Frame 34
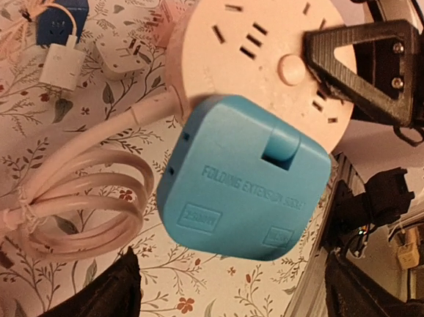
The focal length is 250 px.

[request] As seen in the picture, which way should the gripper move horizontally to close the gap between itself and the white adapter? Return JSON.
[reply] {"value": "left"}
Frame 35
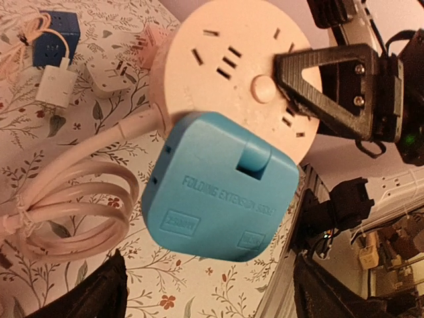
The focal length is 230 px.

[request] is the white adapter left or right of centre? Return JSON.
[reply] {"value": "left"}
